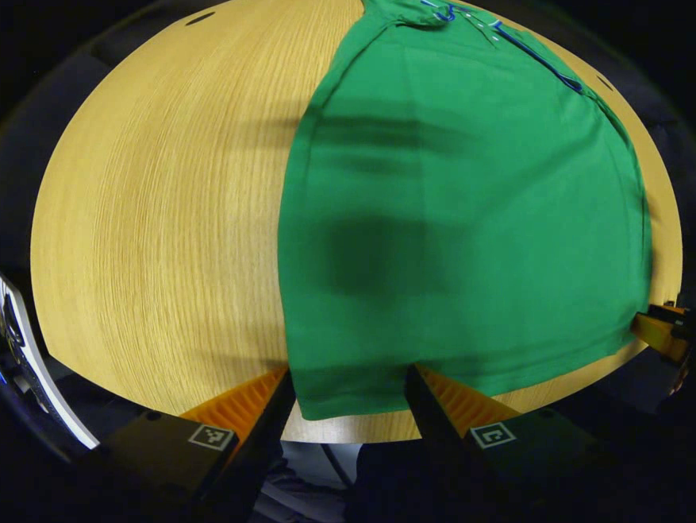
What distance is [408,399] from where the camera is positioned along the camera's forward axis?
0.126 meters

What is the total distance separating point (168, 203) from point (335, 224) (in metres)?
0.108

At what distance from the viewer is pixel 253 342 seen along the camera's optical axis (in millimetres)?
133

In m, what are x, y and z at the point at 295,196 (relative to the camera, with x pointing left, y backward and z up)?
(0.028, -0.130, 0.039)

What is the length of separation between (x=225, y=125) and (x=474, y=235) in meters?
0.173

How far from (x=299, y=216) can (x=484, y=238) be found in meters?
0.105

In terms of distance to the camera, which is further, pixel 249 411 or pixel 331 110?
pixel 331 110

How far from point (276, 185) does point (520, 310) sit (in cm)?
17.2

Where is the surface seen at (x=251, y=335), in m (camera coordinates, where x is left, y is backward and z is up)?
(0.056, -0.133, -0.048)

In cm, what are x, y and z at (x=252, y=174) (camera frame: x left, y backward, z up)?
(5.4, -13.1, 5.7)

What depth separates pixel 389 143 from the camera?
130mm

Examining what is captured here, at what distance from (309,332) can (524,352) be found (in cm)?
14.6

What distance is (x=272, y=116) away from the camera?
0.429ft

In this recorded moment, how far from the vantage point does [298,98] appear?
0.431 ft

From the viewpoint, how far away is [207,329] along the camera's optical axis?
0.431 feet

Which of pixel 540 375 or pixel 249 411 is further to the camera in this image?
pixel 540 375

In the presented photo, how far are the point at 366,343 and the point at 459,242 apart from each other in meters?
0.082

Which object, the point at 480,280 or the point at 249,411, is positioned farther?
the point at 480,280

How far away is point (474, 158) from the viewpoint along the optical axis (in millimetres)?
132

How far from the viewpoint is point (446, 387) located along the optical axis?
10.4 cm

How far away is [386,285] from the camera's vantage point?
0.131m
